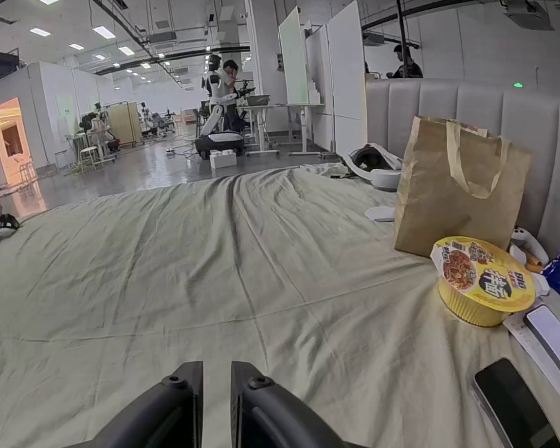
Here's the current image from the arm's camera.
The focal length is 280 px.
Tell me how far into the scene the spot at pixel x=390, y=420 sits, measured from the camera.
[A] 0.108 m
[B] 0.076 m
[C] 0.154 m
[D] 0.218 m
D
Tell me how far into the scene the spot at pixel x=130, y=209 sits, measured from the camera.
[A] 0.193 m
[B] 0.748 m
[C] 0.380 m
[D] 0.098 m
B
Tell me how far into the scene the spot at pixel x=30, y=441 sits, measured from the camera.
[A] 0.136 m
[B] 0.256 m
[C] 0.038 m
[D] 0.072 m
A
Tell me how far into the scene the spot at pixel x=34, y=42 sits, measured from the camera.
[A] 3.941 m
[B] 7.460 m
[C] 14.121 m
A
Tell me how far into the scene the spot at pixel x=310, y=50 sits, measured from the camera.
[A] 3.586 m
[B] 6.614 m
A
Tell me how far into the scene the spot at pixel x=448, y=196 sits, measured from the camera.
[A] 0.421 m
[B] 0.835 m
A
